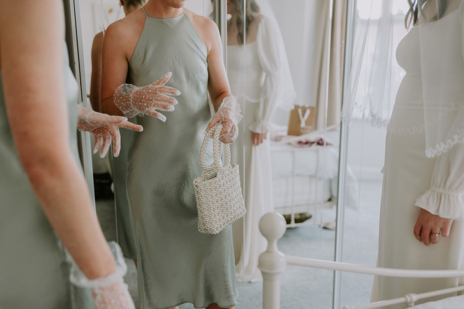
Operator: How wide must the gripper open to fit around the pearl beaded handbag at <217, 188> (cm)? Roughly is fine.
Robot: It measures about 15 centimetres.
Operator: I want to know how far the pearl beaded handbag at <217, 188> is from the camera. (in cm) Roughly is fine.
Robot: I'd say 145 centimetres.
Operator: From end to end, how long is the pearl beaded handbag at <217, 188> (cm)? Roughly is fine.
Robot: It comes to about 35 centimetres.
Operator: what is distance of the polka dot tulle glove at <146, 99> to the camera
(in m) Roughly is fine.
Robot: Depth: 1.35 metres.
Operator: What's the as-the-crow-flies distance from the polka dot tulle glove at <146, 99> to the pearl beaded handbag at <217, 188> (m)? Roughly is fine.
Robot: approx 0.36 metres
